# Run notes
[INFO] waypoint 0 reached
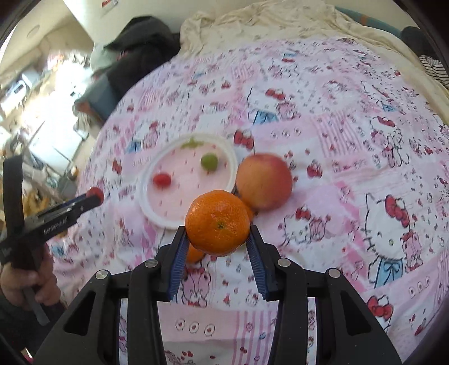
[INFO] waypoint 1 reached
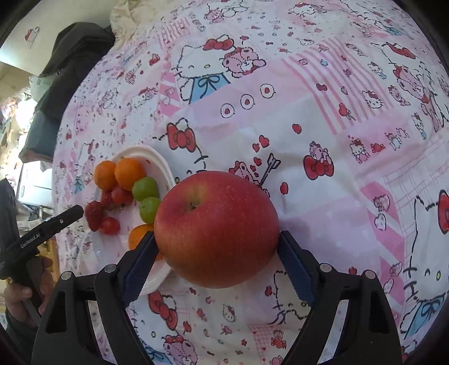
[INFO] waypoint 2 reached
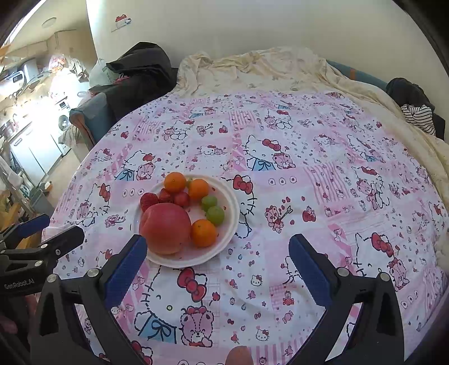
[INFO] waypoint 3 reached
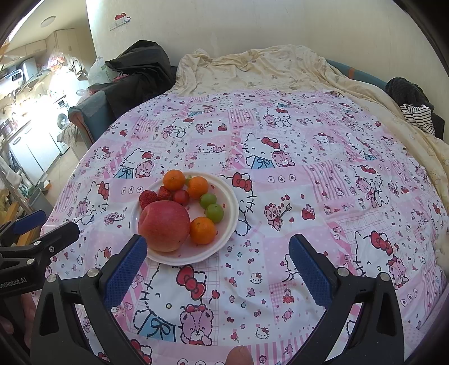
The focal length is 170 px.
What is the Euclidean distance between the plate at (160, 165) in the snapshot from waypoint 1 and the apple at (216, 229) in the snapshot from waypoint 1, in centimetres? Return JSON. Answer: {"answer_cm": 12}
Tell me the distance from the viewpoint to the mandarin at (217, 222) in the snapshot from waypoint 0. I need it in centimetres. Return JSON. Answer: {"answer_cm": 10}
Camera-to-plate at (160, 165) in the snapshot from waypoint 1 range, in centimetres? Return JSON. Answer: {"answer_cm": 18}
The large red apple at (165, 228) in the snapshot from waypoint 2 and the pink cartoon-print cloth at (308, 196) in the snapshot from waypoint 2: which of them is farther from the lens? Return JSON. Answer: {"answer": "pink cartoon-print cloth"}
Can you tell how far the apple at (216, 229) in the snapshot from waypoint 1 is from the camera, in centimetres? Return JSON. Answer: {"answer_cm": 9}
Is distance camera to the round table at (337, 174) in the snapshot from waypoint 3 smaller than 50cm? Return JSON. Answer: {"answer": true}
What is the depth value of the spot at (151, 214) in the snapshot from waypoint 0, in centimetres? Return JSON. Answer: {"answer_cm": 29}
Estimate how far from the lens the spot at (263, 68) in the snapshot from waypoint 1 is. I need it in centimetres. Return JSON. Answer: {"answer_cm": 15}
